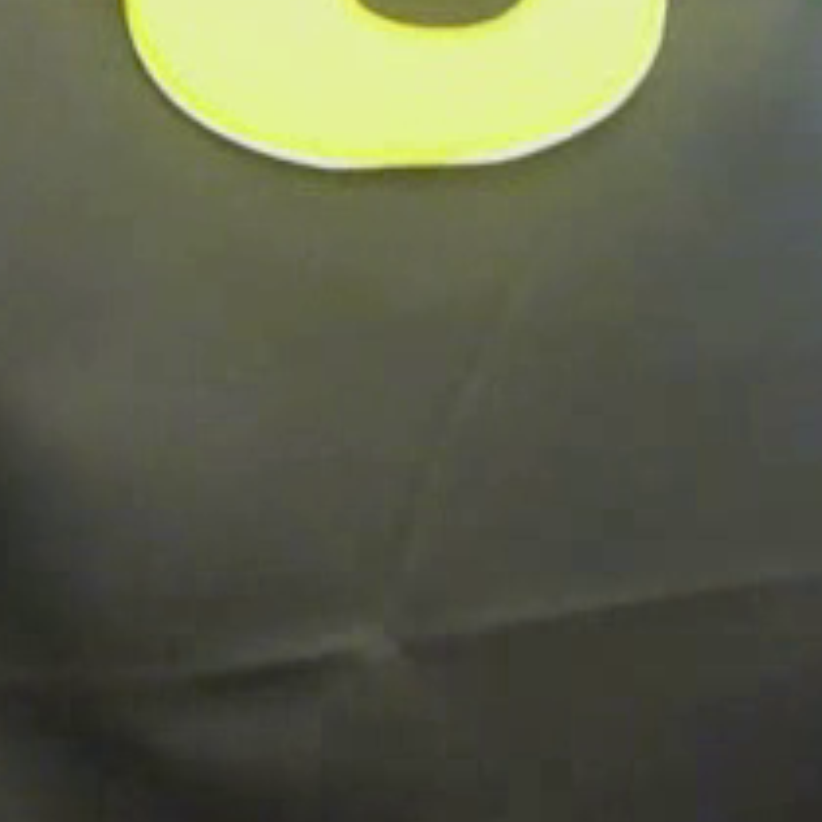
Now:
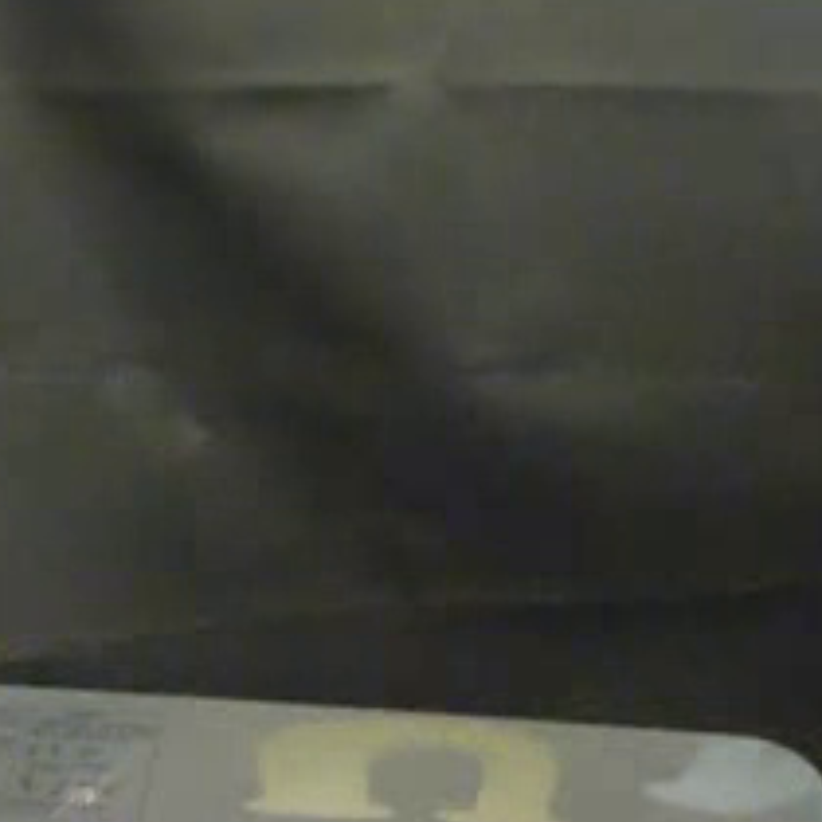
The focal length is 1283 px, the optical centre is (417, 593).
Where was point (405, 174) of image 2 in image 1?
[369, 727]
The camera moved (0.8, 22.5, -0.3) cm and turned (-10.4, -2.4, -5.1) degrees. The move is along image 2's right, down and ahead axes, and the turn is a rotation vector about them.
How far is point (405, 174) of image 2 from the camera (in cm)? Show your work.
Match in image 1: (369, 727)
Lens distortion: too large to triangulate
Estimated depth ≈ 68.0 cm
